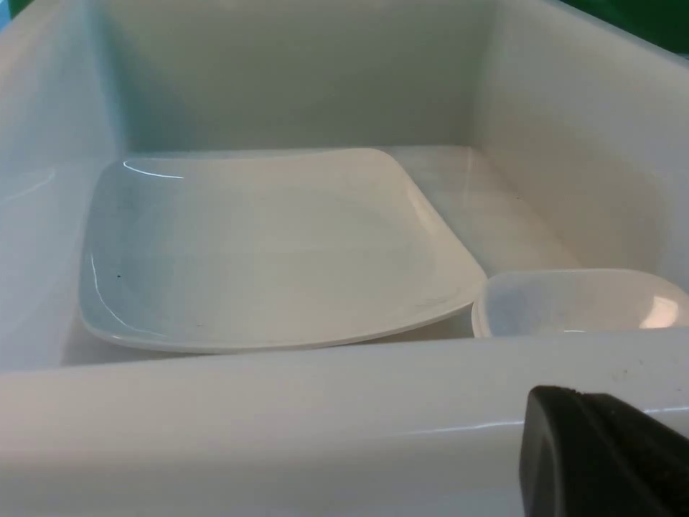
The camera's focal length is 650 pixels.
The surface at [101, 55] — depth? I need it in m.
0.515 metres
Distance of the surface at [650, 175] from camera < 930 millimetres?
Yes
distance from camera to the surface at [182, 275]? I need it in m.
0.409 metres
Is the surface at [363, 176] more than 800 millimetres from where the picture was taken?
No
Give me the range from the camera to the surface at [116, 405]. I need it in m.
0.125 metres
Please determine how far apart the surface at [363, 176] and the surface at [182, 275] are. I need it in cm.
19.4 centimetres
